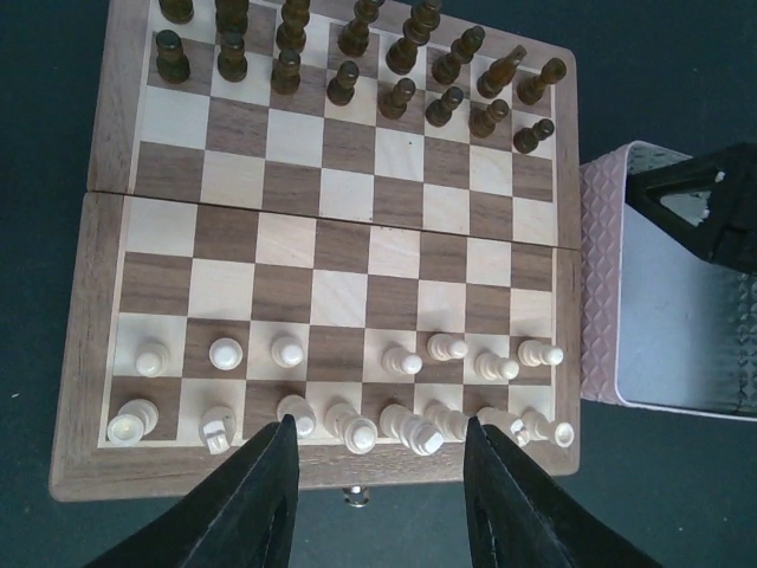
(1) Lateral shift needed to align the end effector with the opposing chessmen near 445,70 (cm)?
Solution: Right: 3.5 cm
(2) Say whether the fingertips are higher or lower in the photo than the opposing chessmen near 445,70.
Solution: Lower
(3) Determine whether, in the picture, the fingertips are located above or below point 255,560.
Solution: Above
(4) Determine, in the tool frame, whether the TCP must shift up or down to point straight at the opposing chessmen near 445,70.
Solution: Up
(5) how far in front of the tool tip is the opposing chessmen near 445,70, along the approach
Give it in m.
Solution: Around 0.235 m
